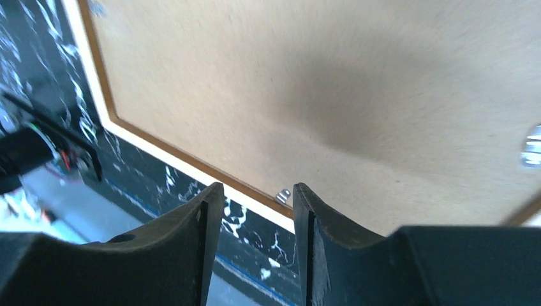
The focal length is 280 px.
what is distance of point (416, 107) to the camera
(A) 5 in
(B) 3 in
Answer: A
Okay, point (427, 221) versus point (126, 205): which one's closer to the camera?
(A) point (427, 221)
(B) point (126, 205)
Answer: A
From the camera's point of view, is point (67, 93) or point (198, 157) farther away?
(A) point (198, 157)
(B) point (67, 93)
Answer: B
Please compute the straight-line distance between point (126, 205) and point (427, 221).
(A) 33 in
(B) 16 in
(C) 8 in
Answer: B
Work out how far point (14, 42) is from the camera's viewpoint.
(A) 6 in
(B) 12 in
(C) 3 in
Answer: B
